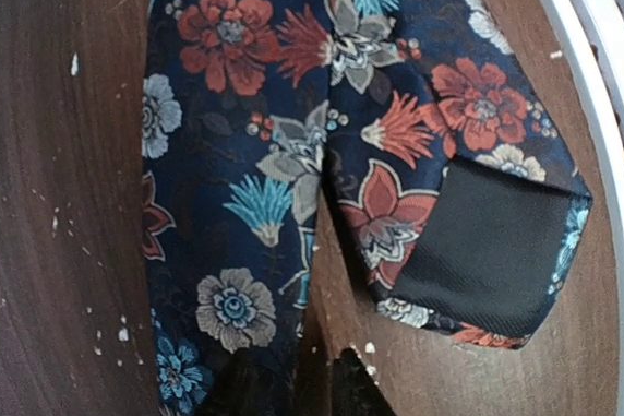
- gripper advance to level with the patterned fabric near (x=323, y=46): 3.9 cm
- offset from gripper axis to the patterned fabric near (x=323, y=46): right: 0.7 cm, up: 7.9 cm
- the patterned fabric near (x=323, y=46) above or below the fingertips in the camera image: above
